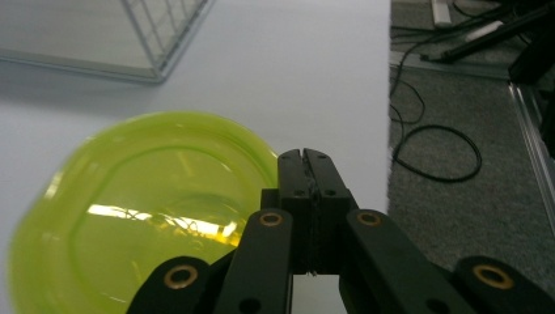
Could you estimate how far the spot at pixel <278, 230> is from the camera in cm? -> 6.8 cm
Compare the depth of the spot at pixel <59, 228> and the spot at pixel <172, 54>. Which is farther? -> The spot at pixel <172, 54>
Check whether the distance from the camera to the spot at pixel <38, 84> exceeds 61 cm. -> No
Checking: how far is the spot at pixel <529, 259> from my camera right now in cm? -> 84.3 cm
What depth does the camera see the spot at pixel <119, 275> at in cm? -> 14.4 cm
